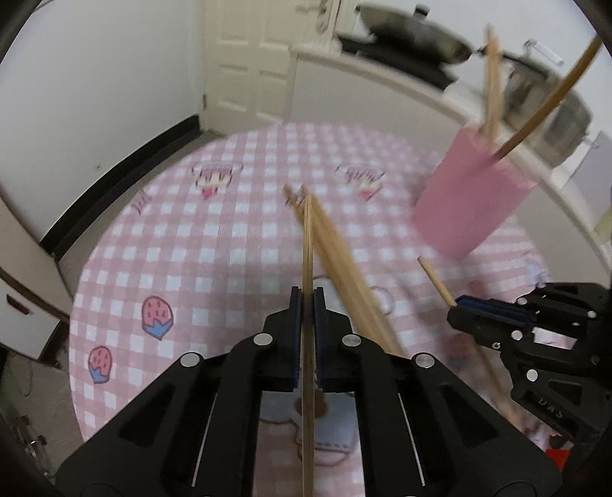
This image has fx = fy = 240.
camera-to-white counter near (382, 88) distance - 380 millimetres
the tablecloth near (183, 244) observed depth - 169 millimetres
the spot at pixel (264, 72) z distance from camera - 963 millimetres
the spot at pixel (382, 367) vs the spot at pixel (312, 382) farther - the spot at pixel (312, 382)
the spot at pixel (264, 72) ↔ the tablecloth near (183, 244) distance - 1147 millimetres
